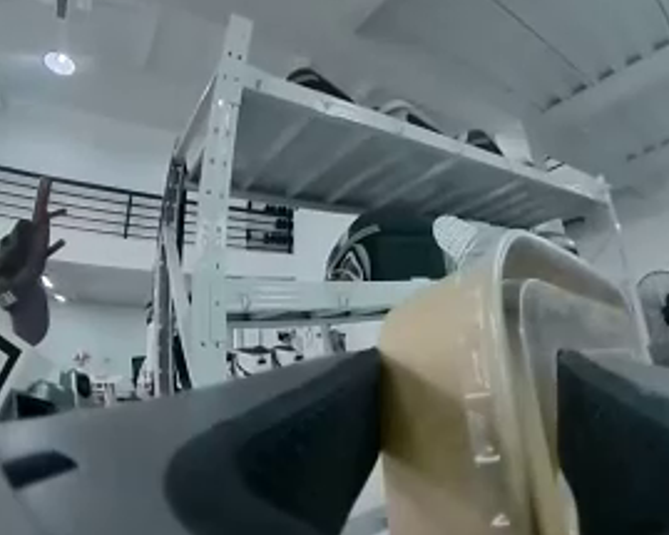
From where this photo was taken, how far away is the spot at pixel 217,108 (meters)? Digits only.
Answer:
0.69
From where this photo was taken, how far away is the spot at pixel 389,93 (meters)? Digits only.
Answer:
2.04
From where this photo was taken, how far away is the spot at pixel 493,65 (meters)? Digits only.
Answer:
2.03
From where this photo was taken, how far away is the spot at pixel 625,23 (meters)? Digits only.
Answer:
1.47
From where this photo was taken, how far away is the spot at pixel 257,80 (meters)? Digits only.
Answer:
0.73
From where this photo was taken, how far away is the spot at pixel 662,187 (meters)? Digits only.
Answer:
3.53
